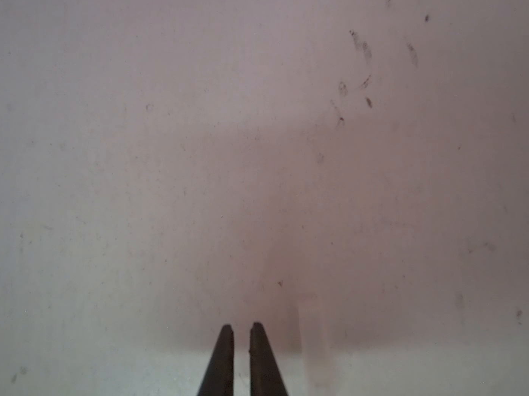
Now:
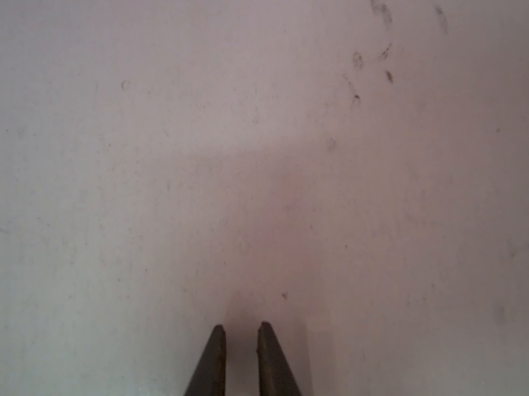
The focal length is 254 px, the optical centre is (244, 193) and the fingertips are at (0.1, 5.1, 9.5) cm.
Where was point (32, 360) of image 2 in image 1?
[71, 334]
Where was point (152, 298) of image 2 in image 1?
[170, 284]
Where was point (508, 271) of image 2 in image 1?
[466, 265]
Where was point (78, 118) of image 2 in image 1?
[110, 134]
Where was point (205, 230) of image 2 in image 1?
[215, 228]
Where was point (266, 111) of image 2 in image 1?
[266, 130]
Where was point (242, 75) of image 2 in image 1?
[246, 99]
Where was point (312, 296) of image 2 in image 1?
[303, 284]
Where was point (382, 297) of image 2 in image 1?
[361, 285]
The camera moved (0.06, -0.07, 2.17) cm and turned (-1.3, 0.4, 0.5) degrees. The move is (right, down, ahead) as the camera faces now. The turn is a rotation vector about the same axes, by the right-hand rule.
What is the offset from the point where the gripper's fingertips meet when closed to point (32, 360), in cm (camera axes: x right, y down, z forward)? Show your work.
Match in image 1: (71, 334)
Lens distortion: small
With the camera's turn undone = (71, 334) rotated by (1.3, -0.4, -0.5) degrees = (72, 329)
Disparity in x = 72 - 32 = 40 px
Pixels from centre = 72 - 244 = -172 px
Depth = (focal length × move right - pixels from centre × move ahead) / disparity = (254 × 0.06 - (-172) × 2.17) / 40 = (15.24 - (-373.24)) / 40 = 388.48 / 40 = 9.7 cm
Right of the camera ≈ -8.1 cm
Down from the camera ≈ 6.0 cm
From the fingertips = (right, down, depth) - fingertips = (-8.1, 6.0, 9.7) - (0.1, 5.1, 9.5) = (-8.2, 0.9, 0.2) cm
Between the fingers? no
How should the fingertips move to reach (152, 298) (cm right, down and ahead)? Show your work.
Match in image 1: (170, 284)
Lens distortion: small
With the camera's turn undone = (170, 284) rotated by (1.3, -0.4, -0.5) degrees = (169, 278)
Disparity in y = 278 - 298 = -20 px
Pixels from centre = 278 - 193 = 85 px
Depth = (focal length × move down - pixels from centre × move ahead) / disparity = (254 × (-0.07) - 85 × 2.17) / (-20) = (-17.78 - 184.45) / (-20) = -202.23 / (-20) = 10.1 cm
Right of the camera ≈ -3.7 cm
Down from the camera ≈ 3.9 cm
From the fingertips = (right, down, depth) - fingertips = (-3.7, 3.9, 10.1) - (0.1, 5.1, 9.5) = (-3.8, -1.2, 0.6) cm
Between the fingers? maybe
